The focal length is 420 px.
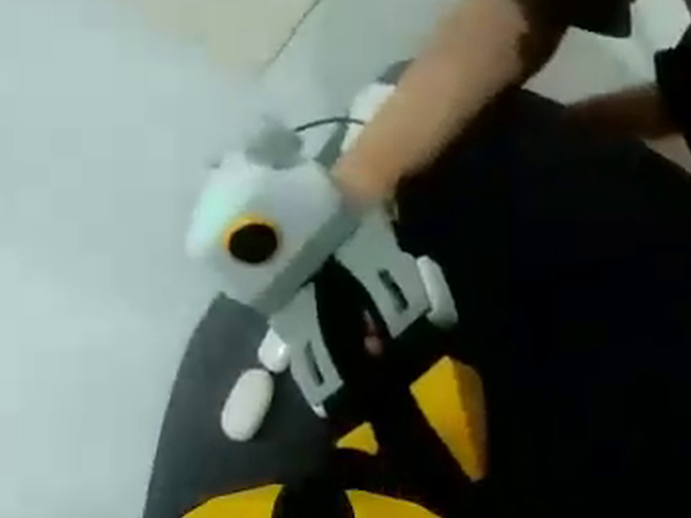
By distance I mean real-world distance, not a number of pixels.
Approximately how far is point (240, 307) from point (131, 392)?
1.015 feet

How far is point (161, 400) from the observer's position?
70.3 centimetres

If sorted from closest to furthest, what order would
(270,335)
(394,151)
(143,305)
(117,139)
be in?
(394,151) → (270,335) → (117,139) → (143,305)

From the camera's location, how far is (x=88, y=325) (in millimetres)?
703

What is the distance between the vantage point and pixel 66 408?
54.5cm

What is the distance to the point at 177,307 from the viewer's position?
2.675 feet

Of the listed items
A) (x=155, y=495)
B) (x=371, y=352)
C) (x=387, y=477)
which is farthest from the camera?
(x=155, y=495)

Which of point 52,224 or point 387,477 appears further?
point 52,224

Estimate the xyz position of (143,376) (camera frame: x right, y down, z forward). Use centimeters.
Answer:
(-38.8, 22.2, 71.6)

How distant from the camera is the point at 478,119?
0.910ft

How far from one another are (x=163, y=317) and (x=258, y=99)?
496 mm

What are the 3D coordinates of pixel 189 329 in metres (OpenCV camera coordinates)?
(-0.337, 0.148, 0.850)

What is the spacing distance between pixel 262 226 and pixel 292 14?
0.514m

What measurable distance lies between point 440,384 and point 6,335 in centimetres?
74.3

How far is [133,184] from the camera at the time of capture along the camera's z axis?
665mm

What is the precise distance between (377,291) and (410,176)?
0.417 ft

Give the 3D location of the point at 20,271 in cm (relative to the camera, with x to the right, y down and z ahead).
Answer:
(-64.9, 1.0, 65.7)

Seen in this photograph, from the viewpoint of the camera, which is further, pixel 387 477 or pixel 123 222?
pixel 123 222

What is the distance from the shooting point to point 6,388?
1.583 ft

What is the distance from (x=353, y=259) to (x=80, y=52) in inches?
25.18

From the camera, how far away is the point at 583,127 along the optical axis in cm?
19.4

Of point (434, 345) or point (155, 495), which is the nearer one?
point (434, 345)

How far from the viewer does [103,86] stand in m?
0.565
